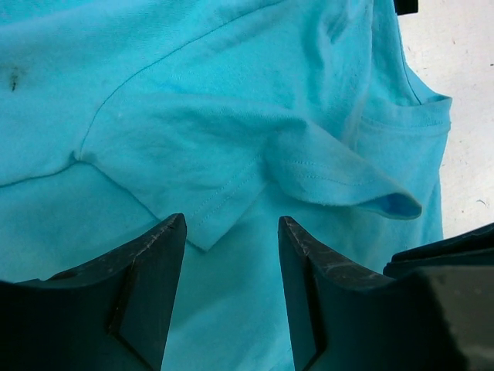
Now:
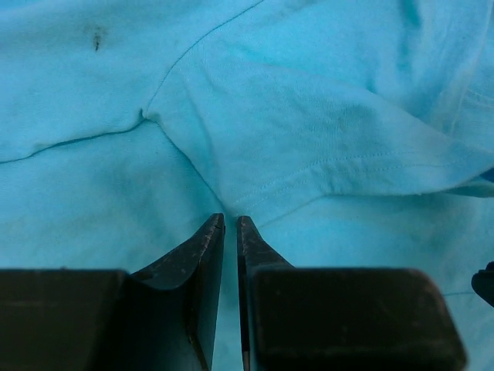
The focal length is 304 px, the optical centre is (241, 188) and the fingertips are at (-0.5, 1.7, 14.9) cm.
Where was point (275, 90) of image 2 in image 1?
[207, 121]
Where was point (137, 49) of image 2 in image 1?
[62, 90]
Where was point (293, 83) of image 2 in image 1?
[223, 115]
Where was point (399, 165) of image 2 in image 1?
[313, 176]
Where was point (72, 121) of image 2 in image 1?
out of view
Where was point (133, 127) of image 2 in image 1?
[61, 169]
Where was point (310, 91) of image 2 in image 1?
[240, 124]
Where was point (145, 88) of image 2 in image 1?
[74, 128]
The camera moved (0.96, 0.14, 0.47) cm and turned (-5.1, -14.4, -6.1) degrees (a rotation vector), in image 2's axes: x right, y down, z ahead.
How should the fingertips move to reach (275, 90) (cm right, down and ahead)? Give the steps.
In image 1: (207, 121)
Lens distortion: small
Corrected for the turn = (207, 121) rotated by (5.1, 14.4, 6.1) degrees = (293, 92)
Shift in x = 293 - 275 = 18 px
Pixels from centre = 293 - 241 = 52 px
Depth = (focal length * move right - pixels from centre * move ahead) / shift = (304 * 0.96 - 52 * 0.47) / 18 = (291.84 - 24.44) / 18 = 267.4 / 18 = 14.9 cm
Right of the camera = (x - centre x) * depth / focal length = (275 - 241) * 14.9 / 304 = 1.7 cm
Down from the camera = (y - centre y) * depth / focal length = (90 - 188) * 14.9 / 304 = -4.8 cm
Offset = (right, down, depth) - fingertips = (1.7, -4.8, 14.9) - (-0.5, 1.7, 14.9) = (2.2, -6.5, 0.0) cm
Between the fingers? no
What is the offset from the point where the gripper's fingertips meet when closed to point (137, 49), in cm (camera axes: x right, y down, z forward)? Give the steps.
In image 1: (62, 90)
Lens distortion: small
Corrected for the turn = (62, 90) rotated by (5.1, 14.4, 6.1) degrees = (161, 57)
Shift in x = 161 - 137 = 24 px
Pixels from centre = 161 - 241 = -80 px
Depth = (focal length * move right - pixels from centre * move ahead) / shift = (304 * 0.96 - (-80) * 0.47) / 24 = (291.84 - (-37.6)) / 24 = 329.44 / 24 = 13.7 cm
Right of the camera = (x - centre x) * depth / focal length = (137 - 241) * 13.7 / 304 = -4.7 cm
Down from the camera = (y - centre y) * depth / focal length = (49 - 188) * 13.7 / 304 = -6.3 cm
Offset = (right, down, depth) - fingertips = (-4.7, -6.3, 13.7) - (-0.5, 1.7, 14.9) = (-4.2, -8.0, -1.2) cm
Between the fingers? no
